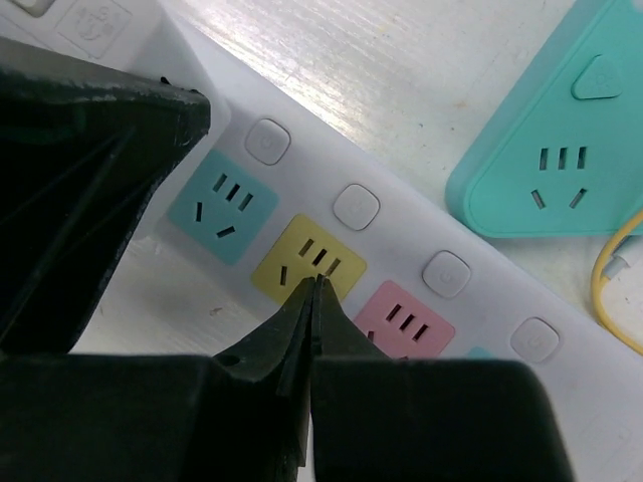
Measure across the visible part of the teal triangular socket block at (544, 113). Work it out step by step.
Actual span ≈ 6.7 cm
Opposite edges: (544, 45), (544, 235)
Apparent span = 235 - 45 = 190 px
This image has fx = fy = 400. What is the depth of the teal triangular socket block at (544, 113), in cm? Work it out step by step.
Depth = focal length * actual span / apparent span = 400 * 6.7 / 190 = 14.1 cm
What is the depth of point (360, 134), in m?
0.173
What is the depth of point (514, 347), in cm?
14.2
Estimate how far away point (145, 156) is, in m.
0.091
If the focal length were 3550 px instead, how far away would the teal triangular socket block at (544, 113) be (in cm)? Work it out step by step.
Depth = focal length * actual span / apparent span = 3550 * 6.7 / 190 = 125.2 cm
